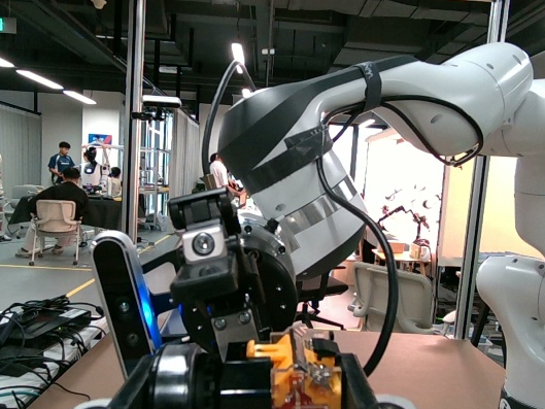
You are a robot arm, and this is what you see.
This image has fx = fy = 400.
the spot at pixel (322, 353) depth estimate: 13.8 centimeters
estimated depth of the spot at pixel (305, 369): 13.0 centimeters
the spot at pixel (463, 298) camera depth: 140.0 centimeters
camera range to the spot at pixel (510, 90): 46.7 centimeters
